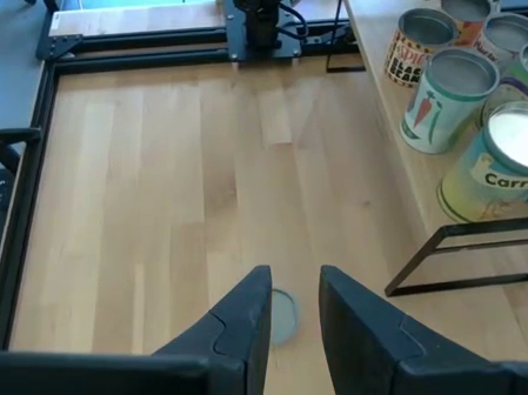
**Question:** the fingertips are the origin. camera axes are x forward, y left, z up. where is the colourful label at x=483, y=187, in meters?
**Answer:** [0.207, -0.179, 0.043]

